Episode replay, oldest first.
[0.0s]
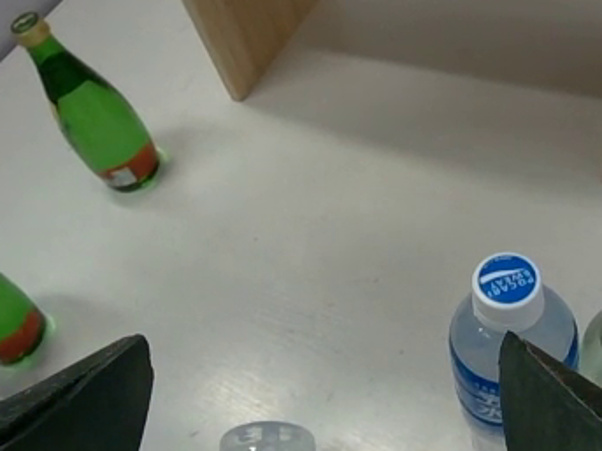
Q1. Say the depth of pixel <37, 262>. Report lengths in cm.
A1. 68.4

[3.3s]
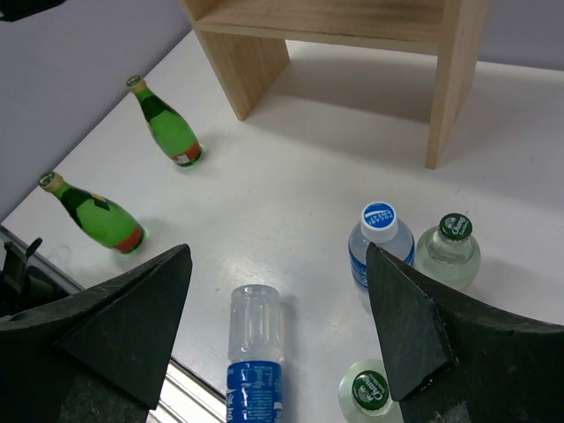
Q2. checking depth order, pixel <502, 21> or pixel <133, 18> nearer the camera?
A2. pixel <502, 21>

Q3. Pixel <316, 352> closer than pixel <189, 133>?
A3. Yes.

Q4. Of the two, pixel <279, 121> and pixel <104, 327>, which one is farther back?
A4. pixel <279, 121>

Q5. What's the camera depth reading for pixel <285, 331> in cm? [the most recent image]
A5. 46.6

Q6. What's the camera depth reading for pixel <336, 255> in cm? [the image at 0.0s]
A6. 58.2

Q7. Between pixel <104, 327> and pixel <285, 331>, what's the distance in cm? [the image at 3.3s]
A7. 40.9

